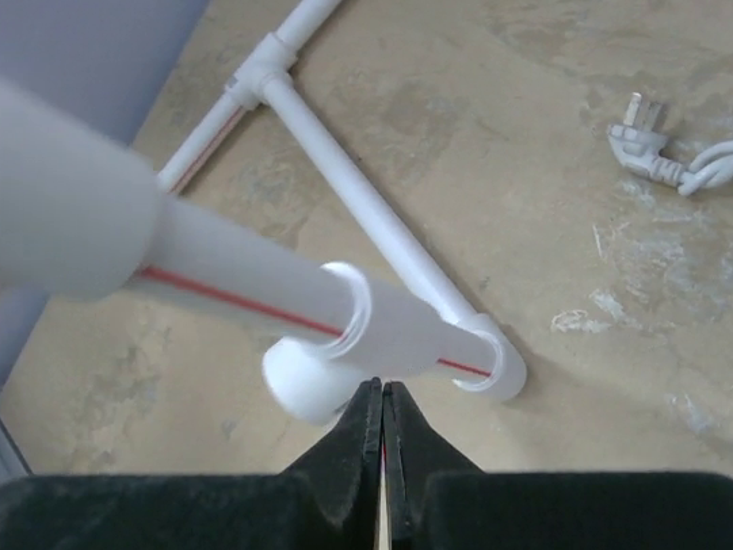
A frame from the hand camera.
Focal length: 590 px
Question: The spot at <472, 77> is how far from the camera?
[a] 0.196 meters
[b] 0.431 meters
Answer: [b]

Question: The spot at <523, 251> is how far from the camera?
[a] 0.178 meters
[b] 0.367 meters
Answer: [b]

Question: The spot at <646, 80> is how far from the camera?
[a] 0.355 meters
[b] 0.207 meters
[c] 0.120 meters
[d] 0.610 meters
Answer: [a]

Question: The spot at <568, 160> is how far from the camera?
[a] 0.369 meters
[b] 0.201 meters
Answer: [a]

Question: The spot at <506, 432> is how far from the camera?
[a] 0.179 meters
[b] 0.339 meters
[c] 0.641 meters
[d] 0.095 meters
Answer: [b]

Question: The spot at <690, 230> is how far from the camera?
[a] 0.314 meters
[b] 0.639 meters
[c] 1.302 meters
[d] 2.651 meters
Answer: [a]

